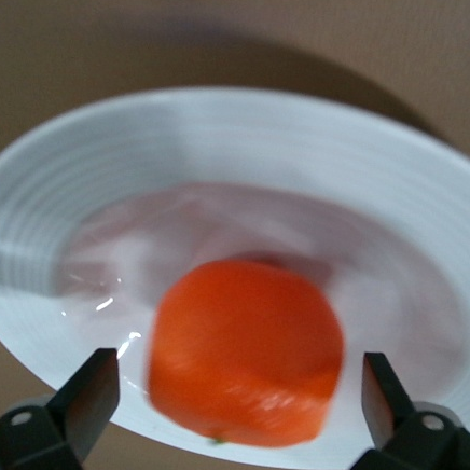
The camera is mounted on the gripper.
Where would the plate located at (447, 279) land, bottom or top, once the image is given a quarter-turn clockwise?
Answer: bottom
Hooking the plate located at (447, 279) and towing it rightward across the picture would take it which way, away from the centre or toward the centre?
Answer: away from the centre
